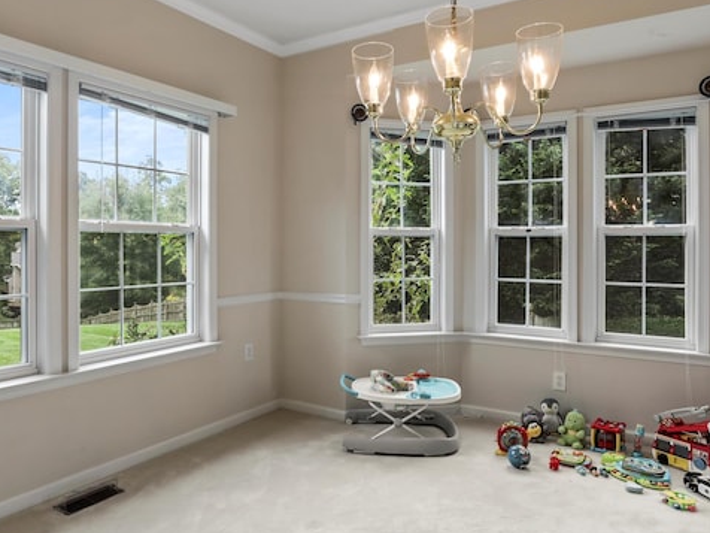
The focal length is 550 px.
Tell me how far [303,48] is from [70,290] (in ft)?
7.73

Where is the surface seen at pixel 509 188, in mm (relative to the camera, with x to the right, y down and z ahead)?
(1122, -567, 4029)

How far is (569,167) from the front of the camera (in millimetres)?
3758

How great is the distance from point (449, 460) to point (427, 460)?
129 millimetres

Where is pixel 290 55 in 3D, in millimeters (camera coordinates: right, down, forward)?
(-490, -1588, 4100)

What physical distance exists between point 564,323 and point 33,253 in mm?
3259

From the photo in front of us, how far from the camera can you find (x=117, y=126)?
305 cm

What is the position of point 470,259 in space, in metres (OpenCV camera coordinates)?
(0.85, -0.06, 4.11)

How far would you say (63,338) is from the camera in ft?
9.10

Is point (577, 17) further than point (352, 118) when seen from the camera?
No

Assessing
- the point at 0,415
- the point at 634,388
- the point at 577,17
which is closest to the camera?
the point at 0,415

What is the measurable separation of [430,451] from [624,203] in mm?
2051

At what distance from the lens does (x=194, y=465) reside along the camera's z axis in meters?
3.15

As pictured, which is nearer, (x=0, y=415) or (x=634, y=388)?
(x=0, y=415)

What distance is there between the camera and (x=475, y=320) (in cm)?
411

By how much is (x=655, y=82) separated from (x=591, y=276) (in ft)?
4.24

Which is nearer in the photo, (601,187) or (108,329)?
(108,329)

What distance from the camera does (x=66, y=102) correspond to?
272 cm

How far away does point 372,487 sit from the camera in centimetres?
289

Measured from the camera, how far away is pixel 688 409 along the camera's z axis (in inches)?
128

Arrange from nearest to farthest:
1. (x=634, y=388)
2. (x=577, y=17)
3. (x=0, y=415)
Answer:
(x=0, y=415), (x=577, y=17), (x=634, y=388)

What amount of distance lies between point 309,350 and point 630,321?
2222mm

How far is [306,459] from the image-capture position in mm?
3266
